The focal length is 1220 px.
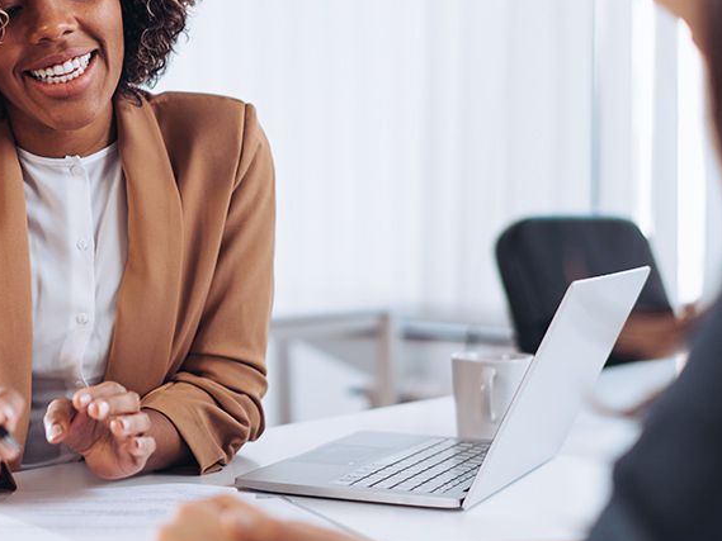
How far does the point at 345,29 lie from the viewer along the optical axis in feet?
12.0

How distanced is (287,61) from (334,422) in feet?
7.99

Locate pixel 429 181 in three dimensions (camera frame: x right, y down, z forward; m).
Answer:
(0.19, -0.25, 3.51)

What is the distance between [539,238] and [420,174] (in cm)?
130

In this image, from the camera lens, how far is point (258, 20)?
3.86 m

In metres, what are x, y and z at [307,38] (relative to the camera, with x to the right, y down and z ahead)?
(-0.16, -0.72, 3.75)

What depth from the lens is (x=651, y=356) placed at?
26.7 inches

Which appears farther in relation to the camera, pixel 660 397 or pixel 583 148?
pixel 583 148

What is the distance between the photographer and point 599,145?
327 cm

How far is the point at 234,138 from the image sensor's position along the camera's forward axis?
4.92 ft

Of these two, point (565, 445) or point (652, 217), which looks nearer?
point (565, 445)

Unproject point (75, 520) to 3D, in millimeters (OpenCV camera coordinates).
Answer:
(-235, 206, 992)

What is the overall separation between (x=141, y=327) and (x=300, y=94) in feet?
8.14

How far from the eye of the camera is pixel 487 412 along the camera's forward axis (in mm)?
1428

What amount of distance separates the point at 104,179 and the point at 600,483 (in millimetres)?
691

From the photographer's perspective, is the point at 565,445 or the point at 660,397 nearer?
the point at 660,397

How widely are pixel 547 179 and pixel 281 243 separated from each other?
952 millimetres

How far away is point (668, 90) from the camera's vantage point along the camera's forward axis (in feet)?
10.2

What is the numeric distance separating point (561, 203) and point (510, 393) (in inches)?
76.3

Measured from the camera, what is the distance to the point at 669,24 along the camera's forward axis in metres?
3.09

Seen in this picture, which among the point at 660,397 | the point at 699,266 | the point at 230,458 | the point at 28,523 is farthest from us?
the point at 699,266

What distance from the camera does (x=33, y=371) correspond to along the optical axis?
4.67ft

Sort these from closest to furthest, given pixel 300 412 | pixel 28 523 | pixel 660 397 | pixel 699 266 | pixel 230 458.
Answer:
pixel 660 397 → pixel 28 523 → pixel 230 458 → pixel 699 266 → pixel 300 412
